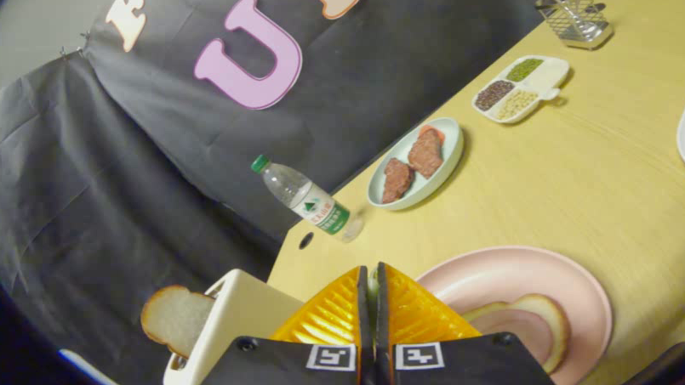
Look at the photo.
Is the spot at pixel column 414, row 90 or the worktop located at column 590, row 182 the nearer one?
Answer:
The worktop located at column 590, row 182.
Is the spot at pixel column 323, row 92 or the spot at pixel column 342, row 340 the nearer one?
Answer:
The spot at pixel column 342, row 340.
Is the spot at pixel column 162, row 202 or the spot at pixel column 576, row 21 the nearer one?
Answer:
The spot at pixel column 576, row 21.
